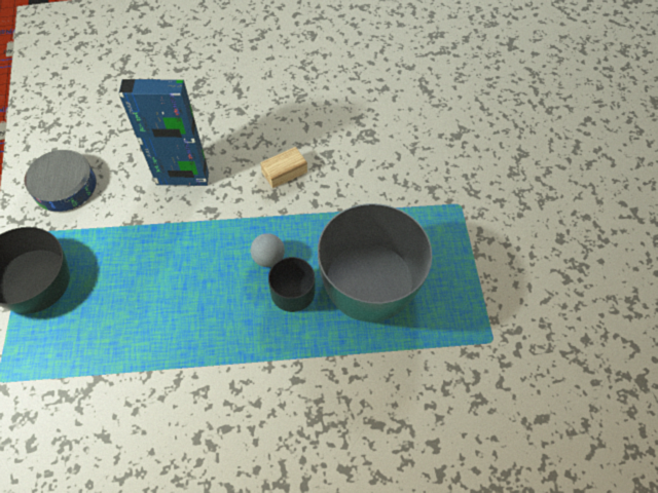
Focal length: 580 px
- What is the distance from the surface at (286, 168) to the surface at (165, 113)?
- roughly 18.3 centimetres
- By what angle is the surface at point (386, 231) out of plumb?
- roughly 9°
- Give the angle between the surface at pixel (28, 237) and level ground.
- roughly 80°
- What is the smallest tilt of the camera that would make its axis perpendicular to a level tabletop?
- roughly 30°
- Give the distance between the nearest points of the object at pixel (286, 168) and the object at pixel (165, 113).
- roughly 7.4 centimetres
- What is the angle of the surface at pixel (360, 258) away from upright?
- roughly 90°
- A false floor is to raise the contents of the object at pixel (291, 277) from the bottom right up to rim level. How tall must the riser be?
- roughly 3.4 centimetres
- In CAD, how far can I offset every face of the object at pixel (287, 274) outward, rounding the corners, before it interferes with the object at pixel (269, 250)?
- roughly 0.8 centimetres
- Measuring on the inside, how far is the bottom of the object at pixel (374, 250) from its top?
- roughly 7.7 centimetres
